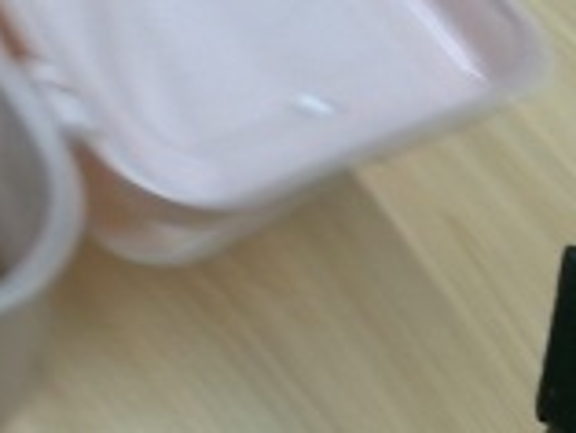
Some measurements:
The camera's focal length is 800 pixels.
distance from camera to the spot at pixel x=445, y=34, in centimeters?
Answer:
27.3 centimeters
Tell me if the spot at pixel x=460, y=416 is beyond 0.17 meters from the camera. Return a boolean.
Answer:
True
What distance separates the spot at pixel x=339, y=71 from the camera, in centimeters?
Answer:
25.1 centimeters
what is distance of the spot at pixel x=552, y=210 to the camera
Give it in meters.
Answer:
0.388 meters
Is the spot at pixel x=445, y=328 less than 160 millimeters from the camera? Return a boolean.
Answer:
False
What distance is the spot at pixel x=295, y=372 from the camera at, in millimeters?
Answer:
308 millimeters
